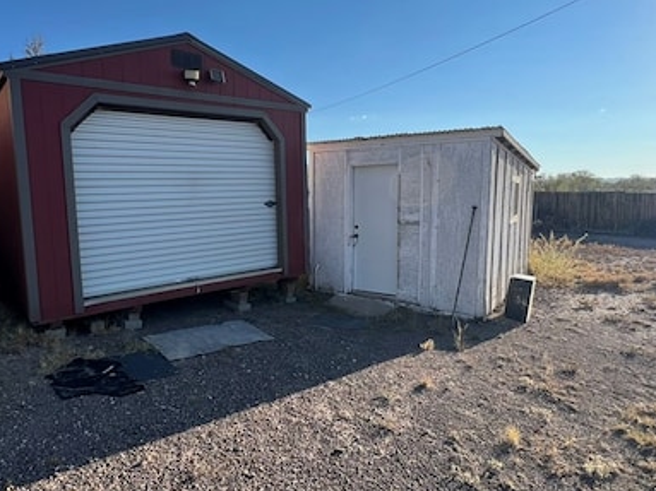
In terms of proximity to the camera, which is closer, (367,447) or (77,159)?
(367,447)

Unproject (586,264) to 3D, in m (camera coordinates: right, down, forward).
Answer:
(5.82, 0.40, 10.70)

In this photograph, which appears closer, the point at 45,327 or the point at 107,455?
the point at 107,455

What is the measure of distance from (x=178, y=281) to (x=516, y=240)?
5.33 m

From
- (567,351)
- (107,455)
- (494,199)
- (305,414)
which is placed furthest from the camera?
(494,199)

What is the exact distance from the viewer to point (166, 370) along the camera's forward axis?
4.35 m

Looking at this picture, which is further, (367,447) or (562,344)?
(562,344)

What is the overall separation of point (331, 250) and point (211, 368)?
11.9 feet

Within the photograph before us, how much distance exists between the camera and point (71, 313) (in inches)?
194

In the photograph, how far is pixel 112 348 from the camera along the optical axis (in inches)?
191

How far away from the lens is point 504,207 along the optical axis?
22.0 ft

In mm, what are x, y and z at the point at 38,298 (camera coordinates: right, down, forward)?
(-3129, 565, 4688)

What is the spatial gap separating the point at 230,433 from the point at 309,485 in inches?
31.9

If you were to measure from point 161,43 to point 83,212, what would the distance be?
2236mm

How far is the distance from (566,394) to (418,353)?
147 cm

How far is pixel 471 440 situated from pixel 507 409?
0.67 metres

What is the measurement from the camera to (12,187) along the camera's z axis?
491 centimetres

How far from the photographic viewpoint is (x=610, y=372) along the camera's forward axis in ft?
15.5

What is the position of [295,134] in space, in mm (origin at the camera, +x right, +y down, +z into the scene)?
(-522, -1705, 6811)

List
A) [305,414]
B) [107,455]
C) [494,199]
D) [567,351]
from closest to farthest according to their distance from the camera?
[107,455] → [305,414] → [567,351] → [494,199]

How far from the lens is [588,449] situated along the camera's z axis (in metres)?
3.27

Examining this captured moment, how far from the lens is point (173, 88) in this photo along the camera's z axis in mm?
5444

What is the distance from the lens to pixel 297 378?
4298mm
